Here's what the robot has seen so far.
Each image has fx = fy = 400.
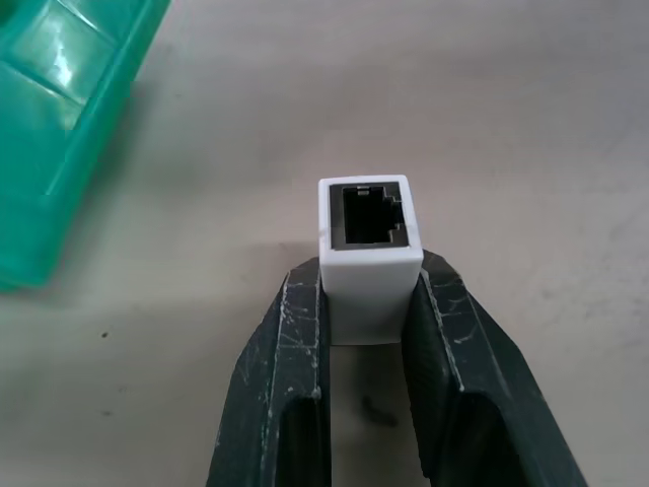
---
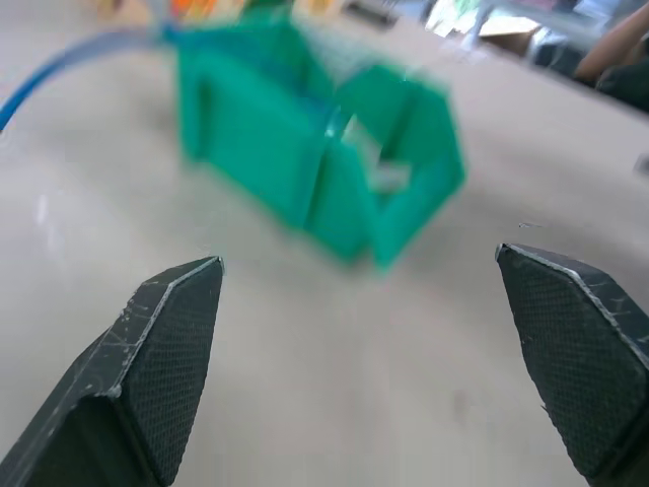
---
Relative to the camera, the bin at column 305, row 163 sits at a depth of 0.21 meters.
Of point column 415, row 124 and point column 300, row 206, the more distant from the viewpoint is point column 415, row 124.
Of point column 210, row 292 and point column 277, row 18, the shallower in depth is point column 210, row 292.
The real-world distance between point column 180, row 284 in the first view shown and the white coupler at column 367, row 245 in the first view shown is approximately 0.06 meters.
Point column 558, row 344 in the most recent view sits 0.08 meters from the camera.
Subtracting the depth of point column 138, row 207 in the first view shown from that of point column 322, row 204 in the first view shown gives -0.04 meters.
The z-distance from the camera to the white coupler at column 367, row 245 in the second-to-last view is 0.07 meters.
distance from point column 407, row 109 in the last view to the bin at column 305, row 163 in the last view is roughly 0.11 meters
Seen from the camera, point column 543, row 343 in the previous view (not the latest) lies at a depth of 0.10 meters.
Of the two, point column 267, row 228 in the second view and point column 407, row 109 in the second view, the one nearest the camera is point column 267, row 228 in the second view.
